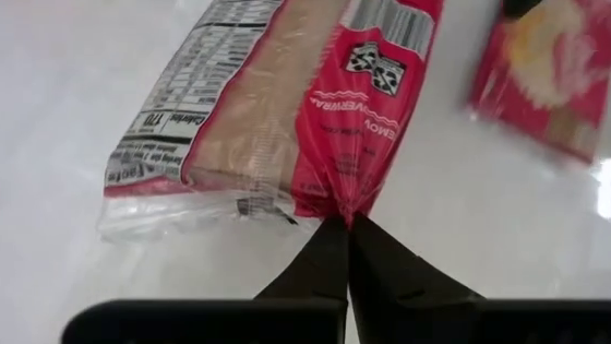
Depth of the spot at pixel (609, 82) from the viewer? Give it in inches. Digits only.
=> 11.0
Determine the additional camera distance of the spot at pixel (546, 129) over the spot at pixel (180, 297). Give it in inches. Digits only.
=> 2.5
From this vantage point, how far off is the spot at pixel (344, 147)? Give it in inches. Digits only.
=> 4.1
Estimate how far from the lens the spot at pixel (3, 210) is. Give it in inches. Digits only.
=> 7.1
